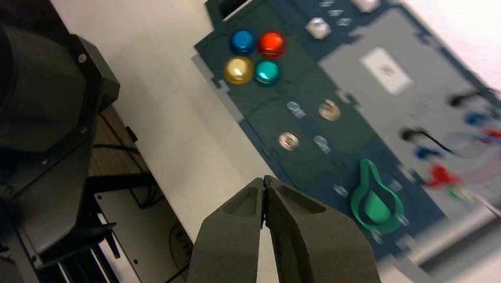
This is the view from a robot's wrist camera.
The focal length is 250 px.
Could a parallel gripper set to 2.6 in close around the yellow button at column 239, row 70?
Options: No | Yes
Yes
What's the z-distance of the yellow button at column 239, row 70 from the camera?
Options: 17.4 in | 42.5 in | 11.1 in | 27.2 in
11.1 in
